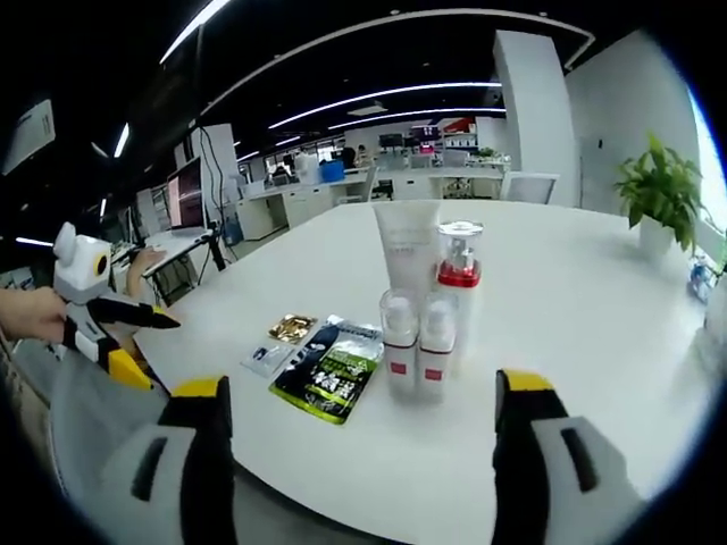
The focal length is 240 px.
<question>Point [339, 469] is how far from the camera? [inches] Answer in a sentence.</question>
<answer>I'd estimate 6.3 inches.</answer>
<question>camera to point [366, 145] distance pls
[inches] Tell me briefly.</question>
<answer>209.6 inches.</answer>
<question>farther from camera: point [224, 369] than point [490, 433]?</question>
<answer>Yes</answer>
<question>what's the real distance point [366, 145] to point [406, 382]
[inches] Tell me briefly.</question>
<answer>Around 237.5 inches, point to point.</answer>
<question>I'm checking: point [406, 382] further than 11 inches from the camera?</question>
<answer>No</answer>
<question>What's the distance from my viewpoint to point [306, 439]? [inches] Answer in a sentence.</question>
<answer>The depth is 7.6 inches.</answer>
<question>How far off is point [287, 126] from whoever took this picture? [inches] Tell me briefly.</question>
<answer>Looks like 188.1 inches.</answer>
